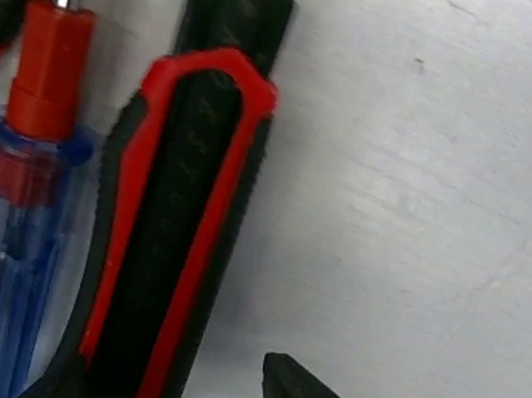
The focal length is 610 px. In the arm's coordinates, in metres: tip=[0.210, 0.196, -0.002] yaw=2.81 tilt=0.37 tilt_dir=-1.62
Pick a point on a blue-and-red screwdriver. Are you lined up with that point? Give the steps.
Blue-and-red screwdriver: at (34, 139)
Spot straight below the gripper: (171, 369)
Error right in the picture ≈ -0.026 m
Error up in the picture ≈ 0.058 m
Picture right, in the arm's axes = (cos(yaw), sin(yaw)) = (cos(2.81), sin(2.81)) = (-0.946, 0.326)
Picture up, in the arm's axes = (-sin(yaw), cos(yaw)) = (-0.326, -0.946)
Move = error right × picture right + error up × picture up = -0.026 × (-0.946, 0.326) + 0.058 × (-0.326, -0.946) = (0.006, -0.063) m
Goal = tip + move = (0.210, 0.196) + (0.006, -0.063) = (0.216, 0.133) m
Length of the move = √(0.006² + (-0.063)²) = 0.063 m
Lined up (within 0.02 m)? 0.063 ≥ 0.02, so no
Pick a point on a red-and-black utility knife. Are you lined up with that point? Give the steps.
Red-and-black utility knife: at (183, 148)
Spot straight below the gripper: (171, 369)
Error right in the picture ≈ 0.004 m
Error up in the picture ≈ 0.058 m
Picture right, in the arm's axes = (cos(yaw), sin(yaw)) = (cos(2.81), sin(2.81)) = (-0.946, 0.326)
Picture up, in the arm's axes = (-sin(yaw), cos(yaw)) = (-0.326, -0.946)
Move = error right × picture right + error up × picture up = 0.004 × (-0.946, 0.326) + 0.058 × (-0.326, -0.946) = (-0.023, -0.054) m
Goal = tip + move = (0.210, 0.196) + (-0.023, -0.054) = (0.187, 0.142) m
Length of the move = √((-0.023)² + (-0.054)²) = 0.059 m
Lined up (within 0.02 m)? 0.059 ≥ 0.02, so no
